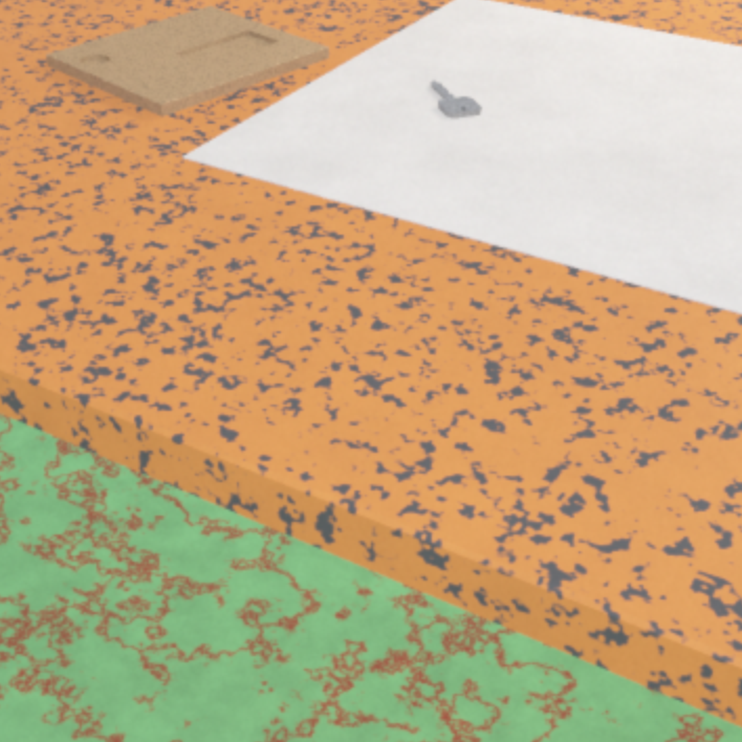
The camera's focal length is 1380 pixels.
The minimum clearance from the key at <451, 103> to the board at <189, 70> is 8.6cm.
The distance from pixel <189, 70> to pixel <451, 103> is 17.7cm.
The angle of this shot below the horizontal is 33 deg.
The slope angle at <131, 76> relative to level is 1 deg.
